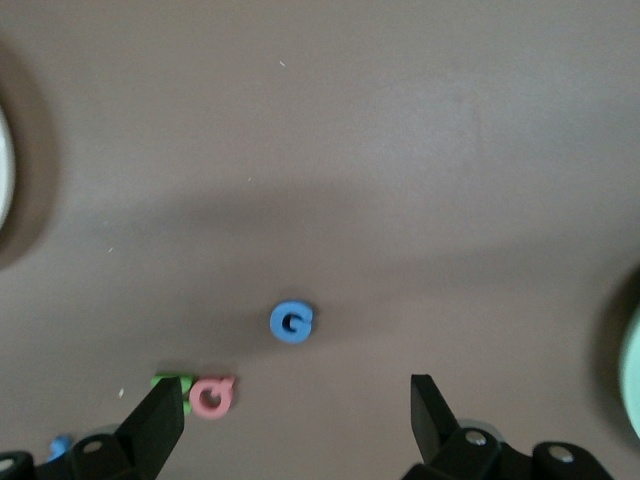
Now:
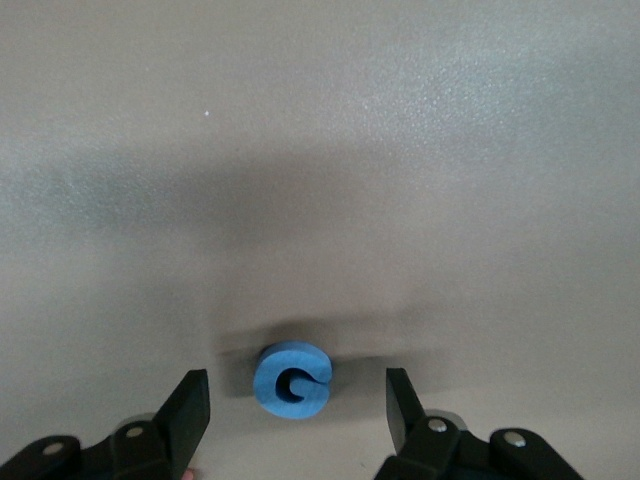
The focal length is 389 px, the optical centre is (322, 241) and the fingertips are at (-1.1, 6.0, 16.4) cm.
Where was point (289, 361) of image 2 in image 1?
[288, 310]
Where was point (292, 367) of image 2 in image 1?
[290, 313]
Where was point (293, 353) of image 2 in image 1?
[291, 305]
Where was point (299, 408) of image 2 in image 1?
[295, 336]
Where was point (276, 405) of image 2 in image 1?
[282, 334]
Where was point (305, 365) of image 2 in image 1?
[297, 312]
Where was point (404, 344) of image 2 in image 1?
[377, 300]
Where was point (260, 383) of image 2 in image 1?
[273, 322]
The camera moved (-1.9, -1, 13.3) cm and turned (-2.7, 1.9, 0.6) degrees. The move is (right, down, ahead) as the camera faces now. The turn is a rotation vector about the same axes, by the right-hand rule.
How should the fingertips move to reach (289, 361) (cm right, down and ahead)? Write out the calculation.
Same point in image 1: (288, 310)
Lens distortion: small
Corrected for the turn = (288, 310) rotated by (2.7, -1.9, -0.6) degrees = (276, 292)
Shift in y = 292 - 361 = -69 px
Pixels from centre = 292 - 241 = 51 px
Depth = (focal length × move down - pixels from centre × move ahead) / shift = (389 × (-1) - 51 × 13.3) / (-69) = (-389 - 678.3) / (-69) = -1067.3 / (-69) = 15.5 cm
Right of the camera = (x - centre x) × depth / focal length = (289 - 322) × 15.5 / 389 = -1.3 cm
Down from the camera = (y - centre y) × depth / focal length = (361 - 241) × 15.5 / 389 = 4.8 cm
Offset = (right, down, depth) - fingertips = (-1.3, 4.8, 15.5) - (-1.1, 6.0, 16.4) = (-0.2, -1.2, -0.9) cm
Between the fingers? maybe
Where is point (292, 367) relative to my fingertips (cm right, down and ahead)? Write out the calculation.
Same point in image 1: (290, 313)
Lens distortion: small
Corrected for the turn = (290, 313) rotated by (2.7, -1.9, -0.6) degrees = (278, 295)
Shift in y = 295 - 367 = -72 px
Pixels from centre = 295 - 241 = 54 px
Depth = (focal length × move down - pixels from centre × move ahead) / shift = (389 × (-1) - 54 × 13.3) / (-72) = (-389 - 718.2) / (-72) = -1107.2 / (-72) = 15.4 cm
Right of the camera = (x - centre x) × depth / focal length = (292 - 322) × 15.4 / 389 = -1.2 cm
Down from the camera = (y - centre y) × depth / focal length = (367 - 241) × 15.4 / 389 = 5.0 cm
Offset = (right, down, depth) - fingertips = (-1.2, 5.0, 15.4) - (-1.1, 6.0, 16.4) = (-0.1, -1.0, -1.0) cm
Between the fingers? maybe
